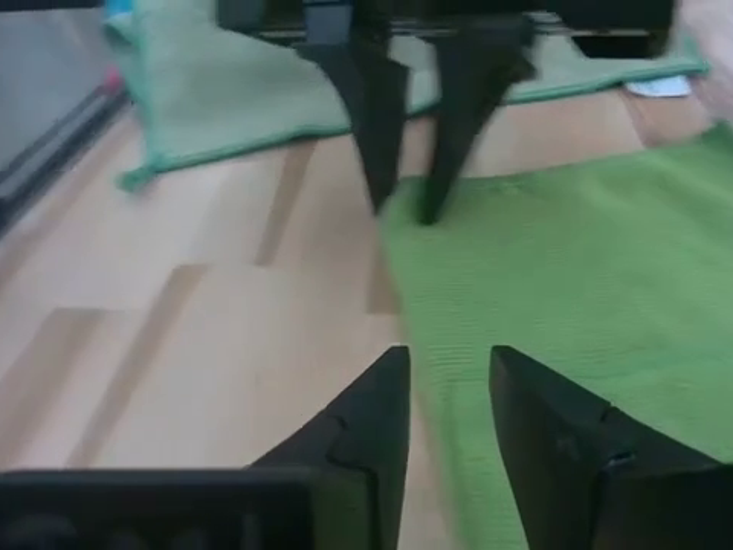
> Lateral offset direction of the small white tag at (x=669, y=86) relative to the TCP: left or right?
Right.
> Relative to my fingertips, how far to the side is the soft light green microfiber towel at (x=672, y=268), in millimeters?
Right by 96 mm.
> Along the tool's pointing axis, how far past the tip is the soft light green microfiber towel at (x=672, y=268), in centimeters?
8.8 cm.
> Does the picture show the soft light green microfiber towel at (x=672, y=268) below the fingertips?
No.
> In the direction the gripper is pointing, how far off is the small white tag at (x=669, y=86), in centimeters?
22.7 cm.
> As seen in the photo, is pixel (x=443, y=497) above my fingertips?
No.
